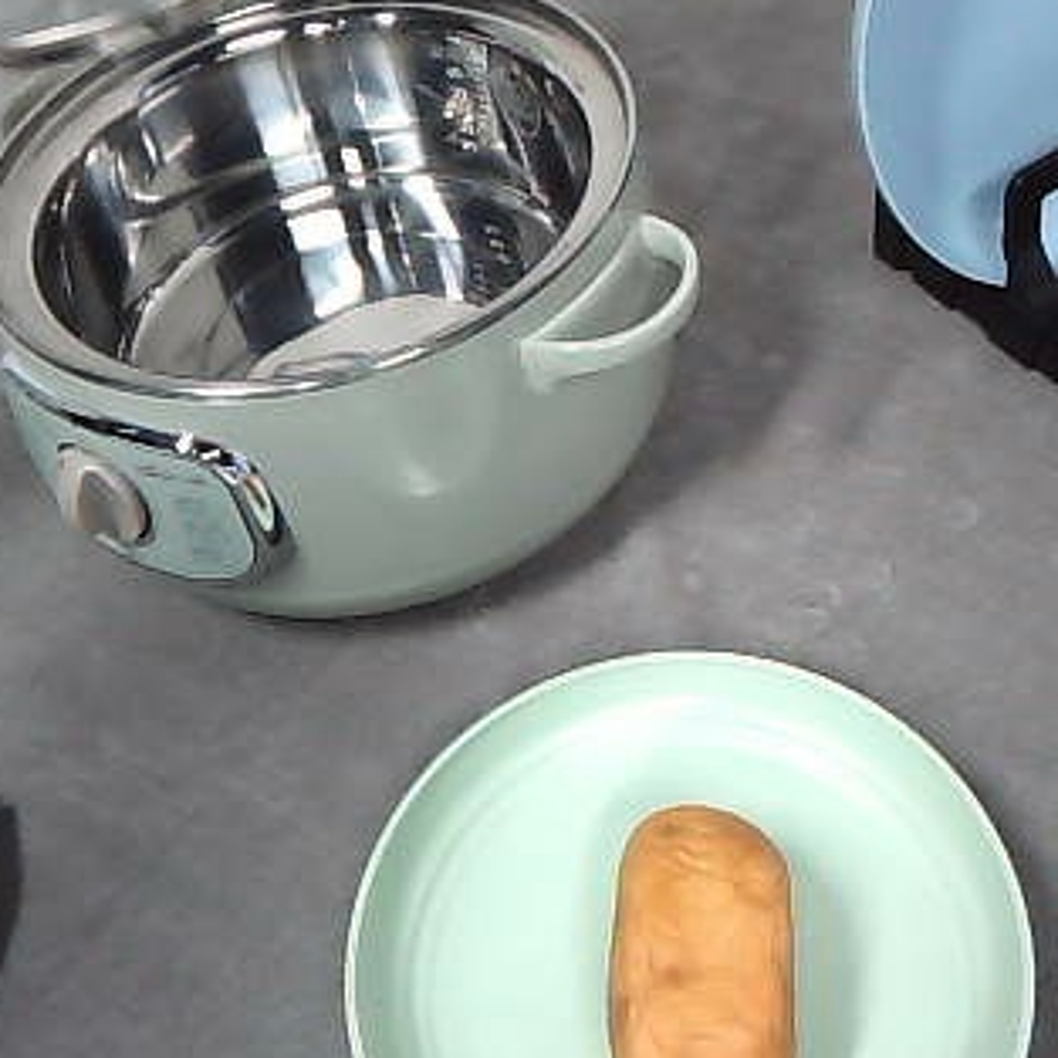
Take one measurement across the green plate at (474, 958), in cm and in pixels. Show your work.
Real size ≈ 19.8 cm
Edges: (346, 970), (1029, 970)
Size in pixels = 1029 - 346 = 683 px
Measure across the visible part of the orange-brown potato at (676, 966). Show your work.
Real size ≈ 4.8 cm
Edges: (613, 966), (792, 966)
Size in pixels = 792 - 613 = 179 px
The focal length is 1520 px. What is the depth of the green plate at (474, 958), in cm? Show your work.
Distance = focal length * real size / size in pixels = 1520 * 19.8 / 683 = 44.1 cm
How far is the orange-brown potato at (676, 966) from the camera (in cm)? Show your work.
Distance = focal length * real size / size in pixels = 1520 * 4.8 / 179 = 40.8 cm
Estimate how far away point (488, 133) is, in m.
0.606
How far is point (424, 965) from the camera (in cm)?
46.9
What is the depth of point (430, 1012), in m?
0.460
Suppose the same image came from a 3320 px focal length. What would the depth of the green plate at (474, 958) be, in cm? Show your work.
Distance = focal length * real size / size in pixels = 3320 * 19.8 / 683 = 96.2 cm
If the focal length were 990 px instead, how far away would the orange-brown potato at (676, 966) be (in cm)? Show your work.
Distance = focal length * real size / size in pixels = 990 * 4.8 / 179 = 26.5 cm
